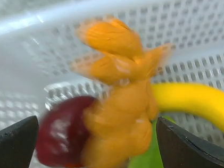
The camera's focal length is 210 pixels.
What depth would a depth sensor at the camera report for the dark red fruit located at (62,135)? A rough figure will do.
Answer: 8 inches.
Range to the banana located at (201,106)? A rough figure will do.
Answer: 9 inches.
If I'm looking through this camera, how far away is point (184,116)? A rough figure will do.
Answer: 10 inches.
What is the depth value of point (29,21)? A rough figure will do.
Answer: 7 inches.
